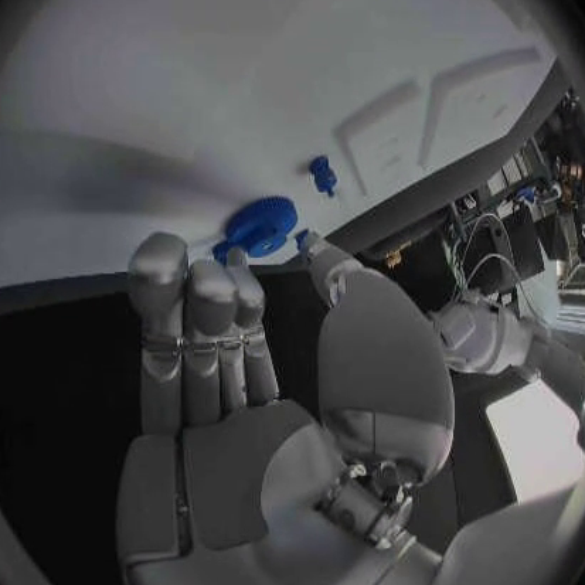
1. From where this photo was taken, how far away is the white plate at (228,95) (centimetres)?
Around 5.2 cm.
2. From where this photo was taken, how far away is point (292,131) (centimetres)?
Around 8.2 cm.
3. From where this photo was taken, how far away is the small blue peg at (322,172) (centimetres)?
Around 10.8 cm.
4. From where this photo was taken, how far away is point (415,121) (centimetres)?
Around 8.8 cm.
